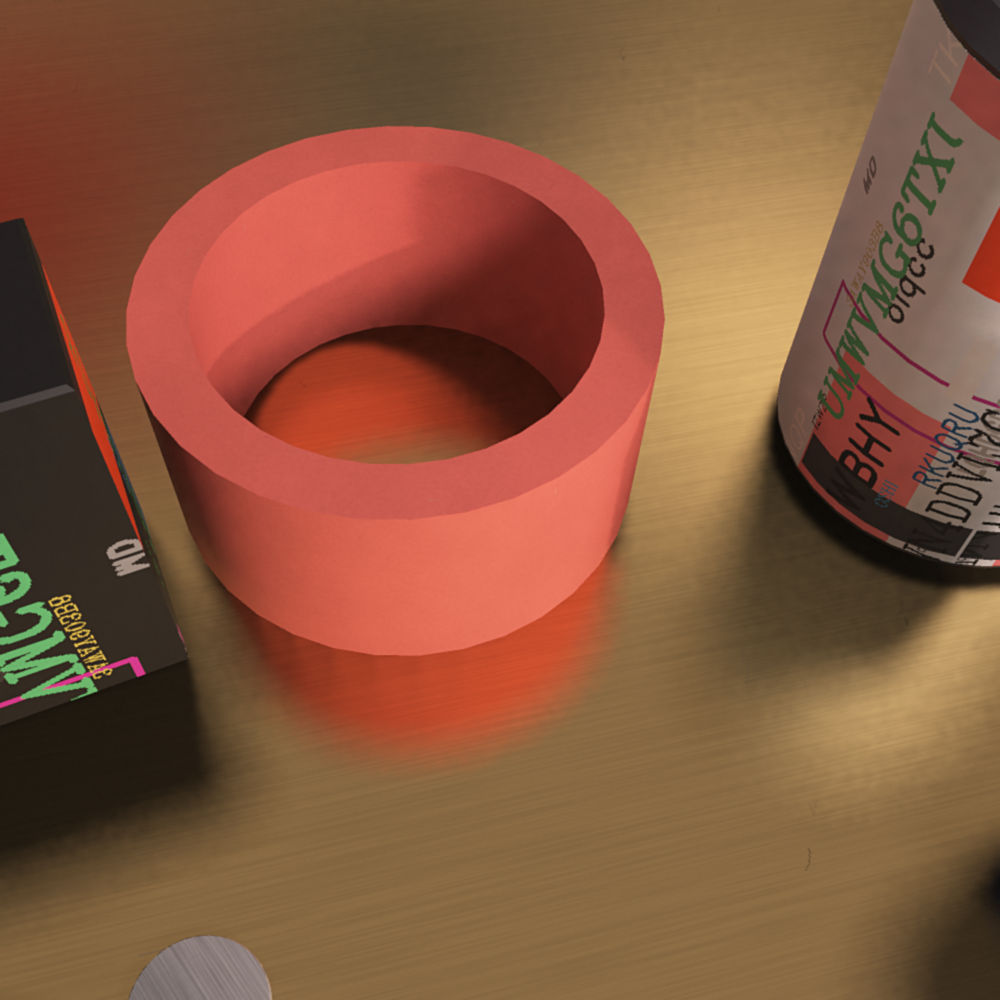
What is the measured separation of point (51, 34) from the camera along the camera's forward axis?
1.091 feet

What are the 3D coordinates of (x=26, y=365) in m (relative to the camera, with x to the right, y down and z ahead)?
(-0.064, -0.018, 0.157)

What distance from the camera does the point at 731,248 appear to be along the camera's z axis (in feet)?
0.955

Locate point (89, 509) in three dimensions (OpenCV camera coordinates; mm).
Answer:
(-63, 1, 176)

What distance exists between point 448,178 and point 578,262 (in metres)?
0.033

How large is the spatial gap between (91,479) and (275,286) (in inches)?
3.40

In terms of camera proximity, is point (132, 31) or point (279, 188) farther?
point (132, 31)

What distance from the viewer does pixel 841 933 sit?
19.7cm

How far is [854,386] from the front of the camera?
21.8 centimetres

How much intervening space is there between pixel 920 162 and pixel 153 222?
18.9 centimetres

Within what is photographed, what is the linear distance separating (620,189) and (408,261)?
75 mm

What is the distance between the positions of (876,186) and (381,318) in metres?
0.119

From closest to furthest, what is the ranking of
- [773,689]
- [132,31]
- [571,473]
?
1. [571,473]
2. [773,689]
3. [132,31]

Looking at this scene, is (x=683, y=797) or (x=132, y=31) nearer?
(x=683, y=797)

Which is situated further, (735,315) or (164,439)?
(735,315)

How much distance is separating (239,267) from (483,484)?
7.8cm

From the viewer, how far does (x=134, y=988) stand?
0.613 feet

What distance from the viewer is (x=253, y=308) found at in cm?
24.2

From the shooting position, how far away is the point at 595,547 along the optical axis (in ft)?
0.746

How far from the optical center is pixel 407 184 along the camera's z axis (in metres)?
0.238

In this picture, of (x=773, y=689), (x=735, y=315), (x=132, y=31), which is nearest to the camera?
(x=773, y=689)

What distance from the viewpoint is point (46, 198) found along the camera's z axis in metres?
0.294

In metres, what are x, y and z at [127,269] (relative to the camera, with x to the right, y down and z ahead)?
(-0.091, -0.056, 0.281)
